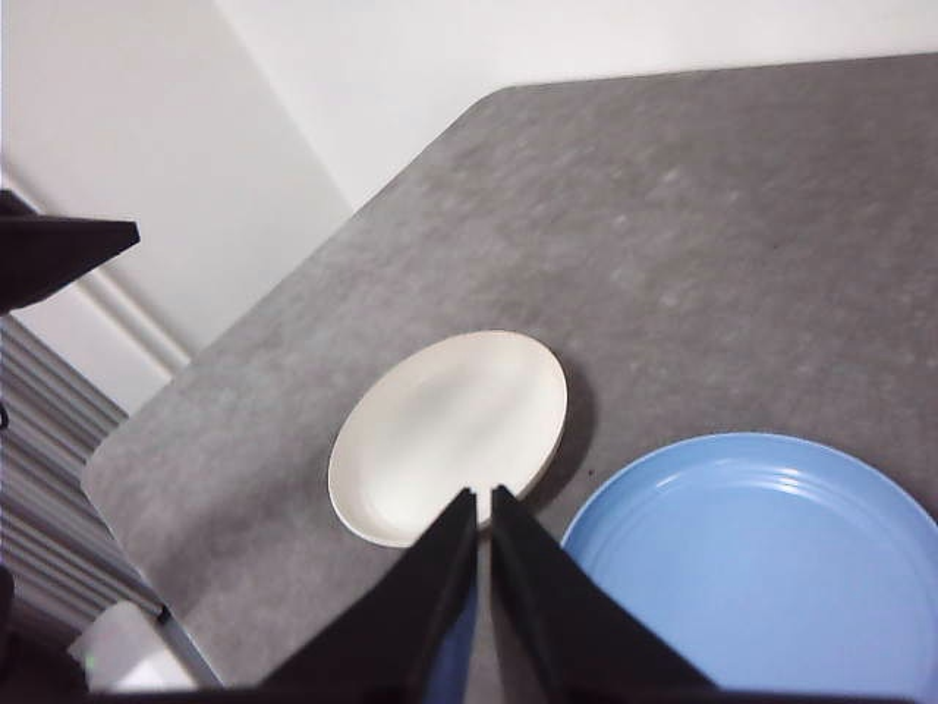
Of the white plate at 466,414 and the blue plate at 767,553, the fingers are closer to the blue plate.
